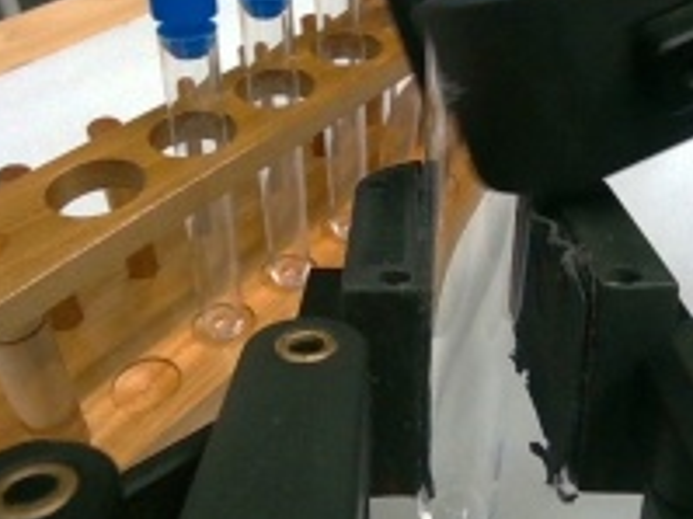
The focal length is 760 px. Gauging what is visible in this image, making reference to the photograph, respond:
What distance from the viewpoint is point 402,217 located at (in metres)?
0.09

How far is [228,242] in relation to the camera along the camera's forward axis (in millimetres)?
222

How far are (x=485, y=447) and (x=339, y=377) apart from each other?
3.8 cm

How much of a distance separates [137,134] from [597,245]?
0.481 ft

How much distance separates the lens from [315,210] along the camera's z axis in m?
0.28

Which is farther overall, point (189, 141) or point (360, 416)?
point (189, 141)

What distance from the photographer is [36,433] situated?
201 millimetres

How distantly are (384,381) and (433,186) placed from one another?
0.069ft

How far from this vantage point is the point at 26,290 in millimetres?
159

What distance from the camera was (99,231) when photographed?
171 millimetres

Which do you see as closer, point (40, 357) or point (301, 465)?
point (301, 465)

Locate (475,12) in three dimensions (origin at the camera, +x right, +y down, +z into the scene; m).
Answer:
(0.012, -0.023, 0.070)

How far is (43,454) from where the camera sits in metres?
0.06

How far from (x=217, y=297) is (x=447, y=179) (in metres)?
0.17

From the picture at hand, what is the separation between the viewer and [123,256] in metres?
0.17

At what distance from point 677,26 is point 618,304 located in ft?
0.09

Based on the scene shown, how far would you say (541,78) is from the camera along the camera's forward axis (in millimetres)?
72

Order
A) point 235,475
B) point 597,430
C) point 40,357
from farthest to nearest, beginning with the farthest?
point 40,357
point 597,430
point 235,475

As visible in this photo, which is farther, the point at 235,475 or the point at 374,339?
the point at 374,339

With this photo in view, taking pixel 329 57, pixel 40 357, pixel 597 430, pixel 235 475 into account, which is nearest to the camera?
pixel 235 475

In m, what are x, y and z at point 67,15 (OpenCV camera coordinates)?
(-0.177, -0.156, 0.486)

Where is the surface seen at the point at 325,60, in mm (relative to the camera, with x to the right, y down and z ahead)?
(-6, -60, 225)
